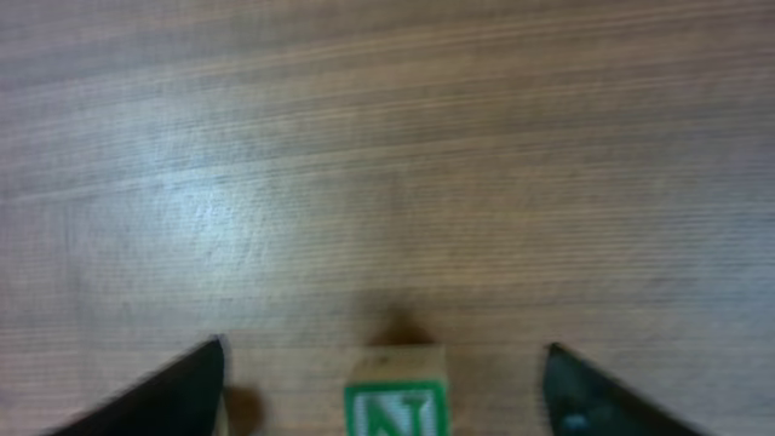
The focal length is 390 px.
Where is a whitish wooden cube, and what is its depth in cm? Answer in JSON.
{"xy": [396, 406], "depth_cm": 11.2}
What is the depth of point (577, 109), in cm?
13.8
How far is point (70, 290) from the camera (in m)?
0.163
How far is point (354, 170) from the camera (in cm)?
14.8
